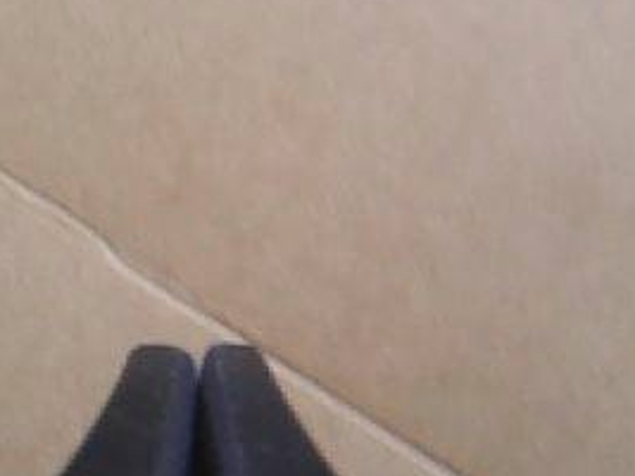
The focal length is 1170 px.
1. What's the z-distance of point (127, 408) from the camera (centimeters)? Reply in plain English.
Point (127, 408) sits 10.3 cm from the camera.
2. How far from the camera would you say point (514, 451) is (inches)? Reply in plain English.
Along the camera's viewing axis, point (514, 451) is 12.8 in out.
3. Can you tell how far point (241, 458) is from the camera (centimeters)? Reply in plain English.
From the lens, point (241, 458) is about 9.7 cm away.
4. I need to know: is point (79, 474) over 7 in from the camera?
No
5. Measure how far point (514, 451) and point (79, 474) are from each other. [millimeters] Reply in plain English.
Between point (514, 451) and point (79, 474), the distance is 245 mm.
